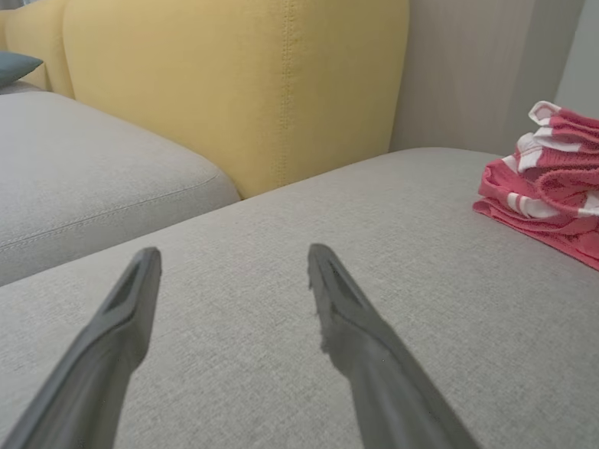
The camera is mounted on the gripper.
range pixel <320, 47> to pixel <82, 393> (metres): 0.552
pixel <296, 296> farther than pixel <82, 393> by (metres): 0.187
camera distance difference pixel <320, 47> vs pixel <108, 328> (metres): 0.462
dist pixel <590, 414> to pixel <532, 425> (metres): 0.033
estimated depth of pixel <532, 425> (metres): 0.183
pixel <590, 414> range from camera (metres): 0.193
